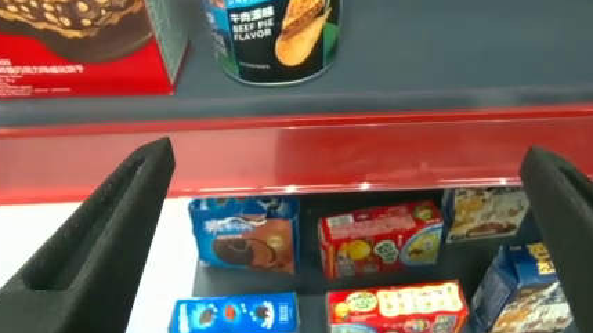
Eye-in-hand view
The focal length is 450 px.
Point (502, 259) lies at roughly 17 inches from the camera.
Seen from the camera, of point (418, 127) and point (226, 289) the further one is point (226, 289).
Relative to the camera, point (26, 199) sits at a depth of 10 inches.
